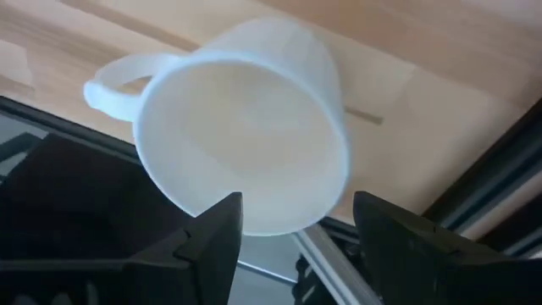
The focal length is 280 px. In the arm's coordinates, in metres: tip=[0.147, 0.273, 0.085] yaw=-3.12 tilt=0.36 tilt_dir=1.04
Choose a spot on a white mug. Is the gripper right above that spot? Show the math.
White mug: pixel (264, 106)
Spot straight below the gripper: (301, 180)
Offset right in the image ≈ -0.032 m
Offset up in the image ≈ -0.004 m
Image right, in the arm's axes = (cos(yaw), sin(yaw)) = (cos(-3.12), sin(-3.12)) = (-1.000, -0.022)
Image up, in the arm's axes = (-sin(yaw), cos(yaw)) = (0.022, -1.000)
Move = offset right * image right + offset up * image up = -0.032 * (-1.000, -0.022) + (-0.004) * (0.022, -1.000) = (0.032, 0.005) m
Goal = tip + move = (0.147, 0.273) + (0.032, 0.005) = (0.179, 0.278) m
Length of the move = sqrt(0.032^2 + 0.005^2) = 0.032 m
Lined up (within 0.02 m)? 0.032 >= 0.02, so no
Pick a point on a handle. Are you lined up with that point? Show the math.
Handle: pixel (107, 100)
Spot straight below the gripper: (301, 180)
Offset right in the image ≈ -0.083 m
Offset up in the image ≈ 0.029 m
Image right, in the arm's axes = (cos(yaw), sin(yaw)) = (cos(-3.12), sin(-3.12)) = (-1.000, -0.022)
Image up, in the arm's axes = (-sin(yaw), cos(yaw)) = (0.022, -1.000)
Move = offset right * image right + offset up * image up = -0.083 * (-1.000, -0.022) + 0.029 * (0.022, -1.000) = (0.084, -0.027) m
Goal = tip + move = (0.147, 0.273) + (0.084, -0.027) = (0.231, 0.246) m
Length of the move = sqrt(0.084^2 + (-0.027)^2) = 0.088 m
Lined up (within 0.02 m)? 0.088 >= 0.02, so no
